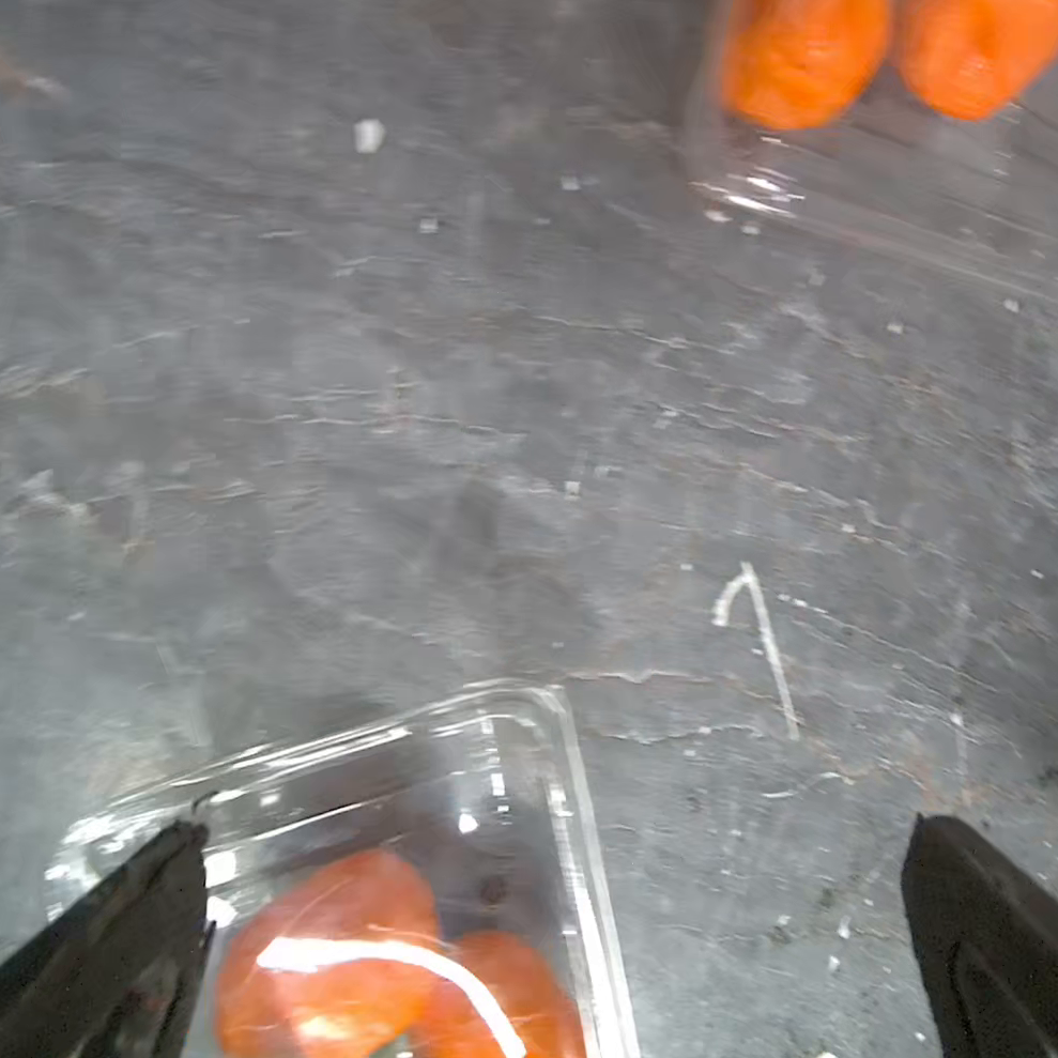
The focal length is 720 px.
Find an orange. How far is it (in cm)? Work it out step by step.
Location: (805, 50)
Endpoints: (735, 15), (884, 51)
Size in the image = √((884 − 735)² + (51 − 15)²) = 153 px
Actual size ≈ 5.0 cm
Depth = focal length × actual size / size in the image = 720 × 5.0 / 153 = 23.5 cm
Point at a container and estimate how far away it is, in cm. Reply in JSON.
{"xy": [455, 785], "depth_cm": 25.4}
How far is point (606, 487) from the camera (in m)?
0.264
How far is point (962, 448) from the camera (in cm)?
29.9
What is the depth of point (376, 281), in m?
0.244
